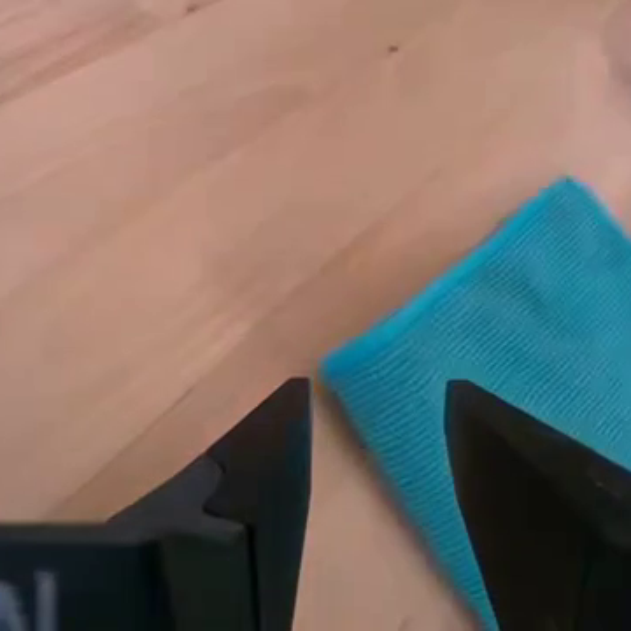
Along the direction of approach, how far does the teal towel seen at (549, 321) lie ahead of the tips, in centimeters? Approximately 8.5 centimeters.
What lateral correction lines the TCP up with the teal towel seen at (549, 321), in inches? Close to 2.7 inches right.
